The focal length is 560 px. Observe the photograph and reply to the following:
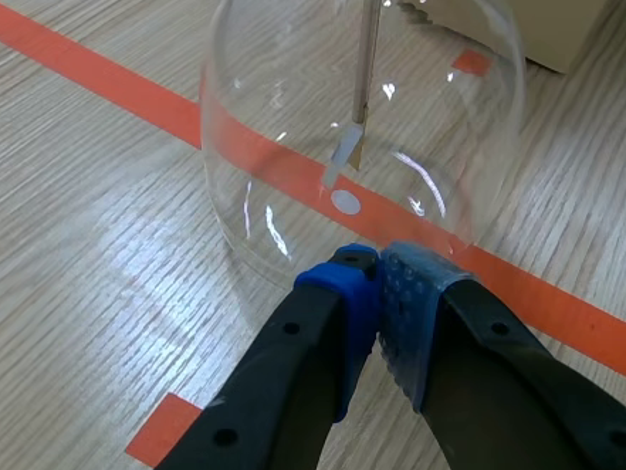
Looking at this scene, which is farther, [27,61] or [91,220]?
[27,61]

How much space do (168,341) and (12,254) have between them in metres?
0.063

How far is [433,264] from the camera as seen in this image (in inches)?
4.38

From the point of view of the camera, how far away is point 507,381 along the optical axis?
0.080 metres

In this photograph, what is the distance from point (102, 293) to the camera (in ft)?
0.596

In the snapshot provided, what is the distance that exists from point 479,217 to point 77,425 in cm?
15.2

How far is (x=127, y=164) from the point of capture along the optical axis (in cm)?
21.4

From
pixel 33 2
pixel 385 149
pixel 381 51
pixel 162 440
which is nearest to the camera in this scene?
pixel 381 51

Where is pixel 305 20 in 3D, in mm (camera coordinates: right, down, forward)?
(-2, -48, 125)

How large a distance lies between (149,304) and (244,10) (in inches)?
3.77

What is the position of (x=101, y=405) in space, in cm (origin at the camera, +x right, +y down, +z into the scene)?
(-6.0, 4.9, 16.0)

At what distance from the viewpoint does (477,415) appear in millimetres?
90

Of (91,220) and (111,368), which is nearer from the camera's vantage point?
(111,368)

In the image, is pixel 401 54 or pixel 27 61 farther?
pixel 27 61

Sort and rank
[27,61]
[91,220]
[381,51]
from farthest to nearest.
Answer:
[27,61]
[91,220]
[381,51]

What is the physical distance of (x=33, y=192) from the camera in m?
0.204

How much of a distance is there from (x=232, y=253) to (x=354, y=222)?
4.5 cm

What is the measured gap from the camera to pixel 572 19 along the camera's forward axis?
242 mm

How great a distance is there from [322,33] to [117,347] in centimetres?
11.0

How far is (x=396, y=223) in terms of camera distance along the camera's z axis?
202 mm

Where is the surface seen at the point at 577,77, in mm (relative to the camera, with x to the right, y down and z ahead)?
(128, -76, 265)

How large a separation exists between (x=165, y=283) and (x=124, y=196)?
0.041 metres

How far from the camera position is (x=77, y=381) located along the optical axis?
164 mm
